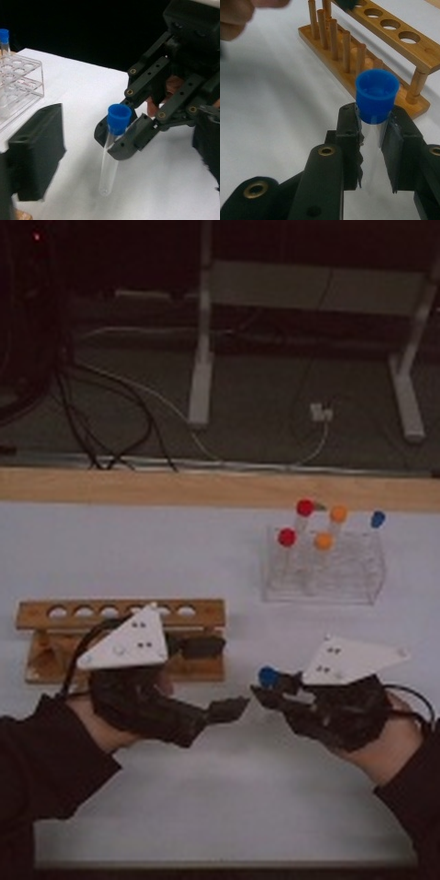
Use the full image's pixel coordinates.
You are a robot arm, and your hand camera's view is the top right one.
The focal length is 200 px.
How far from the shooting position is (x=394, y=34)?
0.201 metres

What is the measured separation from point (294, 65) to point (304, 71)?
0.069 feet

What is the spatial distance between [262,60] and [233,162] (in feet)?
0.546

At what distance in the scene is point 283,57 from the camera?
0.323 m

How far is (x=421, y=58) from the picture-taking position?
6.89 inches

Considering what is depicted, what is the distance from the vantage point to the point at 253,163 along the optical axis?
214 mm

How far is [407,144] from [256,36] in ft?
1.180

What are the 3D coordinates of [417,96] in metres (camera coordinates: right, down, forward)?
(0.102, -0.015, 0.222)

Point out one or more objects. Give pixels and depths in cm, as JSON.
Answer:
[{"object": "blue cap", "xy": [377, 95], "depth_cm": 6.7}]

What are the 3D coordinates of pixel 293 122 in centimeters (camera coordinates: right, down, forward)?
(-4.3, 1.5, 24.3)

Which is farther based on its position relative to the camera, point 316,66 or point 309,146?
point 316,66

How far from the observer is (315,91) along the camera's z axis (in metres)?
0.273

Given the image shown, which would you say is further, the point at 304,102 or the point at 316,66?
the point at 316,66

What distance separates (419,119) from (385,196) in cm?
10.4

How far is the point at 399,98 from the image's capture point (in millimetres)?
239

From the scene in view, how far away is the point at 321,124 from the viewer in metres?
0.240

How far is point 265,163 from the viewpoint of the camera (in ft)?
0.699

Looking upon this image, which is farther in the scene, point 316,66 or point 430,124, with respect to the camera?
point 316,66
